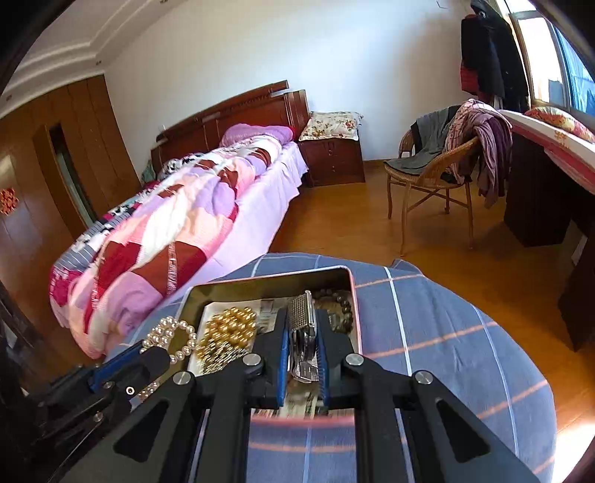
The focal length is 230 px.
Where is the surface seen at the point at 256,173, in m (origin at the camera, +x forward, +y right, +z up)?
(1.185, -0.243, 0.451)

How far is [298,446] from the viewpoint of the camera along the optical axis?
14.4 cm

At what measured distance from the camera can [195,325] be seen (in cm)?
25.8

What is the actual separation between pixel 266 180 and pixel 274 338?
48.86 inches

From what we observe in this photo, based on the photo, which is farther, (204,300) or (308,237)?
(308,237)

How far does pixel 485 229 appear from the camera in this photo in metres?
1.077

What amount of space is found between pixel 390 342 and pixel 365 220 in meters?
1.346

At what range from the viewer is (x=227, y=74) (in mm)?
1719

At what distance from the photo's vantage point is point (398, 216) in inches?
55.13

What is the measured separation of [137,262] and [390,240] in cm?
125.0

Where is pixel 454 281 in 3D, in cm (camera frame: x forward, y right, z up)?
(91.0, 73.5, -12.3)

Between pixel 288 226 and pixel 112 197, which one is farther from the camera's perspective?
pixel 112 197

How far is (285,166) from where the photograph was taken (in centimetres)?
148.8

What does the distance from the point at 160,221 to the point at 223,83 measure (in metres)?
1.992

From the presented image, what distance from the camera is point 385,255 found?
3.855ft

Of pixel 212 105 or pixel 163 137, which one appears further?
pixel 163 137

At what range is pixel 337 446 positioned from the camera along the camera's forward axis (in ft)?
0.451

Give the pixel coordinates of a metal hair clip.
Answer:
(302, 316)
